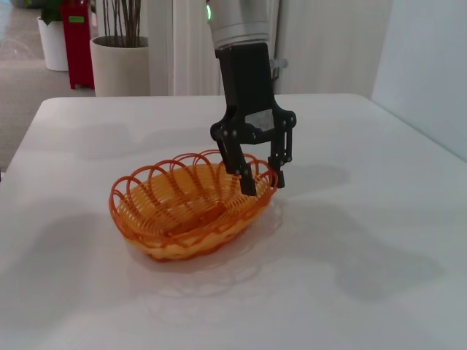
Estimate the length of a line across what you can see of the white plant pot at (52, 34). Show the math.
Real size ≈ 35.5 cm
Edges: (50, 22), (58, 70)
Size in the image = sqrt((58 - 50)^2 + (70 - 22)^2) = 49 px
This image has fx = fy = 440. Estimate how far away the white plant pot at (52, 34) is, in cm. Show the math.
Distance from the camera = focal length * real size / size in the image = 440 * 35.5 / 49 = 318.8 cm
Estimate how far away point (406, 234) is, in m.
0.441
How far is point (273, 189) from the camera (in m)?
0.426
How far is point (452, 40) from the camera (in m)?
0.644
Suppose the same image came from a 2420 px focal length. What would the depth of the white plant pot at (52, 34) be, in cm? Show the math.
Distance from the camera = focal length * real size / size in the image = 2420 * 35.5 / 49 = 1753.3 cm
